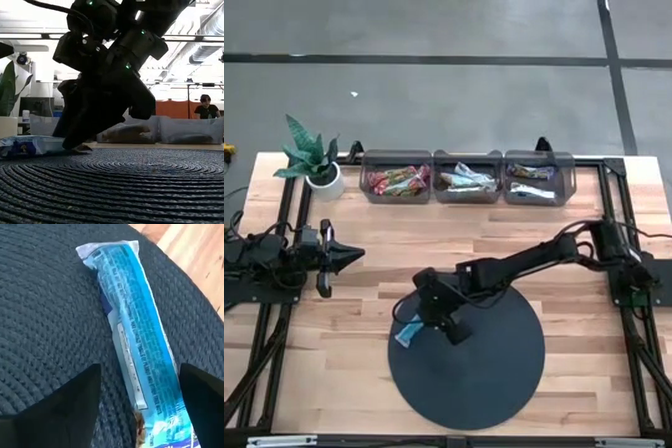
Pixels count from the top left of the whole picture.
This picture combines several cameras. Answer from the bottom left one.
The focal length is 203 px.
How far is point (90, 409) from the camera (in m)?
0.08
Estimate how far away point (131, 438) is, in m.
0.10
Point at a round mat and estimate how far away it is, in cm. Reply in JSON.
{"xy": [0, 336], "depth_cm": 11.3}
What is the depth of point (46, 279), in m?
0.13
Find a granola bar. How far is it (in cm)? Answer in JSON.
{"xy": [136, 367], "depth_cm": 9.3}
